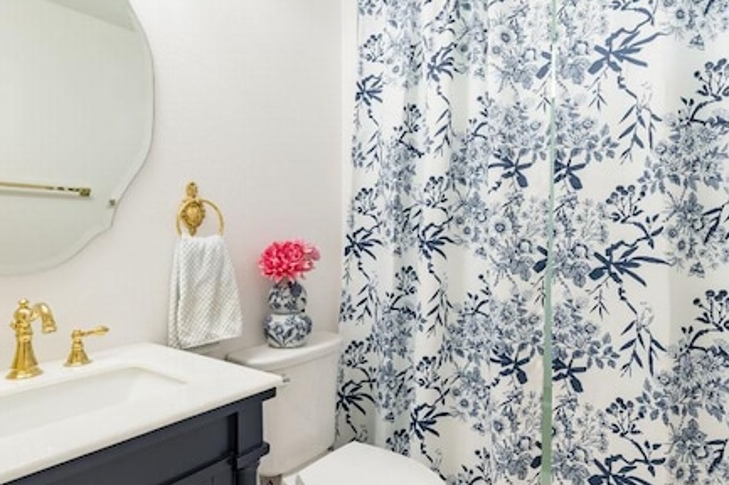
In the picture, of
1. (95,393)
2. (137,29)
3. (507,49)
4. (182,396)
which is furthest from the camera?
(507,49)

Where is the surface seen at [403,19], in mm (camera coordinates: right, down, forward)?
(145, -821, 1800)

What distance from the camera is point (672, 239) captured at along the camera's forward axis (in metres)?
1.33

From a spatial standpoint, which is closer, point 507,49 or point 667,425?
point 667,425

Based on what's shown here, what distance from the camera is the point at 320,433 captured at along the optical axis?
1.64m

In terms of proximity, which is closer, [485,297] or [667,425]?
[667,425]

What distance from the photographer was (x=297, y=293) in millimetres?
1633

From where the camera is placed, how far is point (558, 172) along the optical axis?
58.8 inches

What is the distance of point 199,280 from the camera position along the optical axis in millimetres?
1429

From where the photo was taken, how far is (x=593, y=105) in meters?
1.43

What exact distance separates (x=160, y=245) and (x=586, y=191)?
1242 mm

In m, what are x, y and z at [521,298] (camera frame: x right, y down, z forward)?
(0.50, 0.18, 1.55)

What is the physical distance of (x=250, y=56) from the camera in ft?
5.40

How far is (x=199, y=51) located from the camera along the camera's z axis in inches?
58.9

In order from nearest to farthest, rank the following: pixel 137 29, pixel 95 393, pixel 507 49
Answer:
pixel 95 393 → pixel 137 29 → pixel 507 49

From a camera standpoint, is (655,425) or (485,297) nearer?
(655,425)

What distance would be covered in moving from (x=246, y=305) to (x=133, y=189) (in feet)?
1.67

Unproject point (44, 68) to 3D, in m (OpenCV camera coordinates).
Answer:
(-0.75, -0.41, 1.18)

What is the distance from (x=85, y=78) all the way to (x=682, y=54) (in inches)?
62.2

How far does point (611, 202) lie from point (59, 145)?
57.9 inches

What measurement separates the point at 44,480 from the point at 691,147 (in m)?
1.60

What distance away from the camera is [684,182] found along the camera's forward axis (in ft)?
4.37

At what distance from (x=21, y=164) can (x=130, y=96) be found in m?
0.32
